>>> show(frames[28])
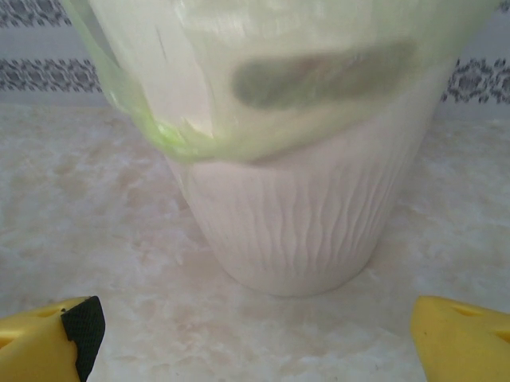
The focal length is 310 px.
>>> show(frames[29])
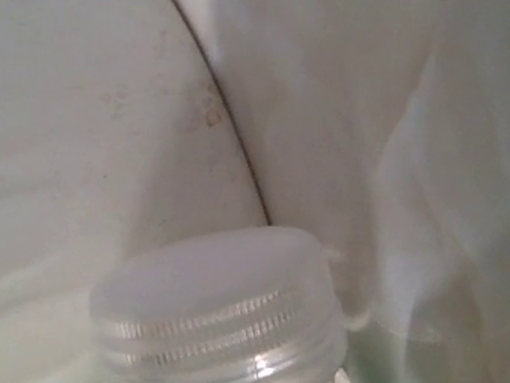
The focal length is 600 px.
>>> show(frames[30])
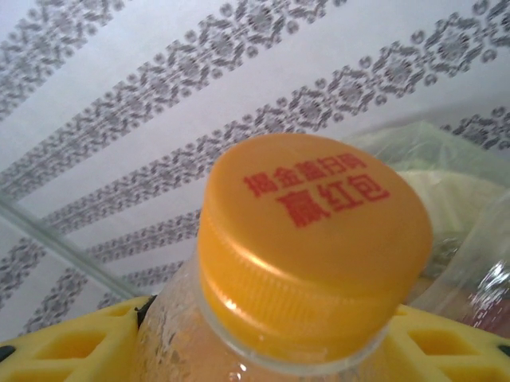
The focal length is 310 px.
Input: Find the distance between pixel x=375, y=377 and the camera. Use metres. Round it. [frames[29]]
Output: 0.11 m
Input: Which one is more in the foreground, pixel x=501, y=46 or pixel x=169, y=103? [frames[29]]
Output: Pixel x=501, y=46
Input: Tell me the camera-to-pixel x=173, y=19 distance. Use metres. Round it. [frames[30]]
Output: 0.39 m
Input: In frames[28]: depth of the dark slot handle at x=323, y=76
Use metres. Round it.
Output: 0.13 m
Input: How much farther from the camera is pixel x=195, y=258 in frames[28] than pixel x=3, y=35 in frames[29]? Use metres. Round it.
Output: 0.27 m
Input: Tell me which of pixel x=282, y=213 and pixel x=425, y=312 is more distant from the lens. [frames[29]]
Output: Pixel x=282, y=213
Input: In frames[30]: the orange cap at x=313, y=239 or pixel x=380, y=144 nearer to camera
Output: The orange cap at x=313, y=239
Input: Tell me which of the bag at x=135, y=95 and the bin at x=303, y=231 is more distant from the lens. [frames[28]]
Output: The bin
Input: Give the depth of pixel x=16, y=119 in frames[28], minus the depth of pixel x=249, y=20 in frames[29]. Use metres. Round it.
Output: 0.58 m
